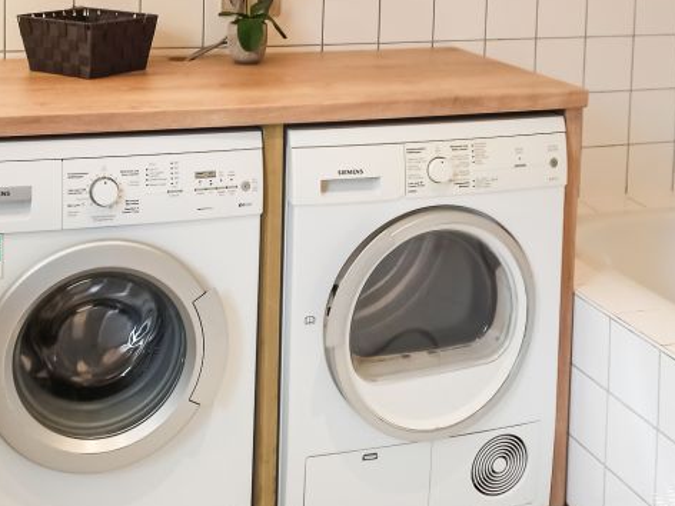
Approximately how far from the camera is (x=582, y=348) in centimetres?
252

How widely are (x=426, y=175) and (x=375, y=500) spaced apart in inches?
26.7

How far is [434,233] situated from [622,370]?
468 millimetres

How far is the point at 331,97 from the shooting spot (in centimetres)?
226

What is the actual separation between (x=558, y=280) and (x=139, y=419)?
0.90 metres

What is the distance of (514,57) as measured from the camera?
3043 millimetres

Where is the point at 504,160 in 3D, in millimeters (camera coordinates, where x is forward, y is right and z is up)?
(2350, 330, 183)

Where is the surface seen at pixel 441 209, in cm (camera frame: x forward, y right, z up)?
(232, 20, 8)

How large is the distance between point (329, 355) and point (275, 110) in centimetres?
48

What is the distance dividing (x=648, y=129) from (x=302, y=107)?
1.39 meters

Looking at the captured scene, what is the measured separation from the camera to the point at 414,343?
8.06 ft

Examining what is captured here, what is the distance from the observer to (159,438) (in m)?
2.20

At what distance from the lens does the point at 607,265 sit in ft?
9.49

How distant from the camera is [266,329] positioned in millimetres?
2285

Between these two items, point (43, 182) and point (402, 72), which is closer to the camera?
point (43, 182)

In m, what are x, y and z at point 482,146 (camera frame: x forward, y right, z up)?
(2.33, 0.29, 0.21)

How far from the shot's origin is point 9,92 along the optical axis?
2220 mm

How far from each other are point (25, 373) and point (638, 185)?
1815 millimetres

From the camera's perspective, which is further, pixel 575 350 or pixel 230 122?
pixel 575 350

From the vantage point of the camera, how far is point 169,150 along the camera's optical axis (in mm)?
2130
